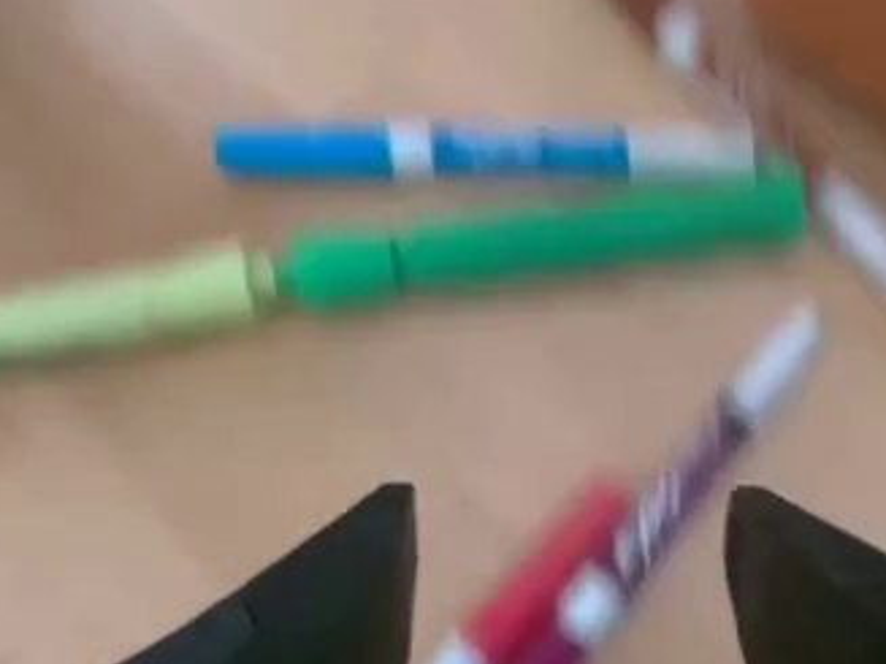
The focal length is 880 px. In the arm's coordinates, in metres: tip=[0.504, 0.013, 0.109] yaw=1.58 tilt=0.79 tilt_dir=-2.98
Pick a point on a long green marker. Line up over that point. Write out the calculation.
Long green marker: at (540, 239)
Spot straight below the gripper: (609, 649)
Gap right in the picture ≈ -0.011 m
Gap up in the picture ≈ 0.094 m
Picture right, in the arm's axes = (cos(yaw), sin(yaw)) = (cos(1.58), sin(1.58)) = (-0.009, 1.000)
Picture up, in the arm's axes = (-sin(yaw), cos(yaw)) = (-1.000, -0.009)
Move = gap right × picture right + gap up × picture up = -0.011 × (-0.009, 1.000) + 0.094 × (-1.000, -0.009) = (-0.094, -0.012) m
Target = tip + move = (0.504, 0.013) + (-0.094, -0.012) = (0.410, 0.001) m
Length of the move = √((-0.094)² + (-0.012)²) = 0.095 m
Lined up before the move (within 0.02 m)? 0.095 ≥ 0.02, so no
